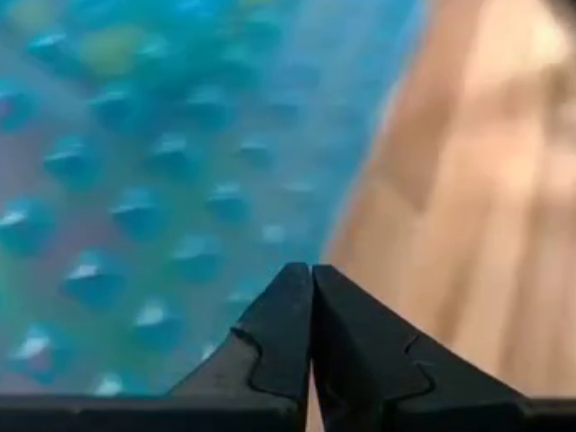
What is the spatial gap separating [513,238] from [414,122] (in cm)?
10.5

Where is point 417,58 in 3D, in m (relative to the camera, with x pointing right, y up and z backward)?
(0.072, 0.088, -0.301)

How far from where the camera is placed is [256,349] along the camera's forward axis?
0.07 m

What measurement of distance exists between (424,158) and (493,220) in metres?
0.07

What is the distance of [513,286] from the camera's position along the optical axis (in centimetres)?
32.5

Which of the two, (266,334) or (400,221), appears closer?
(266,334)

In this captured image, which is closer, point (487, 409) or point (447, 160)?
point (487, 409)

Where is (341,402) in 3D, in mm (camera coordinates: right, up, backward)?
(8, -28, -82)

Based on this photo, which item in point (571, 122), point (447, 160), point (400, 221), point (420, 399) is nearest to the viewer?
point (420, 399)

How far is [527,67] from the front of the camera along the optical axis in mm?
386

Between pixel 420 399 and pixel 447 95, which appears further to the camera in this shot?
pixel 447 95

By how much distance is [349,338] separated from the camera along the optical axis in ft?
0.25

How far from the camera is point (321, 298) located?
8.9cm

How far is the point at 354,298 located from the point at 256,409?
5.5 centimetres

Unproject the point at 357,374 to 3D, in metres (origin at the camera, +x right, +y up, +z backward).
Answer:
(0.009, -0.021, -0.073)

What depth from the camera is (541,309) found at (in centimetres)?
33.9

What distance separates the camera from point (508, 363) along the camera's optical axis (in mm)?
306

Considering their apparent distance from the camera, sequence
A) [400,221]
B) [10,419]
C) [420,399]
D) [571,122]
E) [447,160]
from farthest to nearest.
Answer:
1. [571,122]
2. [447,160]
3. [400,221]
4. [420,399]
5. [10,419]

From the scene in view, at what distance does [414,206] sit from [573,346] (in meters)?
0.17

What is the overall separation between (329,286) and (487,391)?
36 mm

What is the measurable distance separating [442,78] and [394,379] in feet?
0.92

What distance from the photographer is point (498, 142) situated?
34.3cm

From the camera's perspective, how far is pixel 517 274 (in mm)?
329
